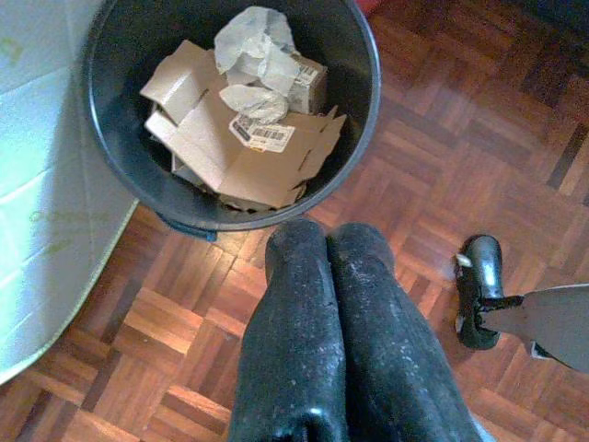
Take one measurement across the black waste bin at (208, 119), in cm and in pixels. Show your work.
Physical span ≈ 29.2 cm
Endpoints: (89, 119), (376, 119)
Span in pixels = 376 − 89 = 287 px
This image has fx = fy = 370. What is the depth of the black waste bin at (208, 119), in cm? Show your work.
Depth = focal length × physical span ÷ span in pixels = 370 × 29.2 ÷ 287 = 37.6 cm
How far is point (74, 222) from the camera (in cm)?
50.2
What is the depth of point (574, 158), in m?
0.67
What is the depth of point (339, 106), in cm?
48.4
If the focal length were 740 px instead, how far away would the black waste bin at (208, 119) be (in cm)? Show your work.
Depth = focal length × physical span ÷ span in pixels = 740 × 29.2 ÷ 287 = 75.3 cm
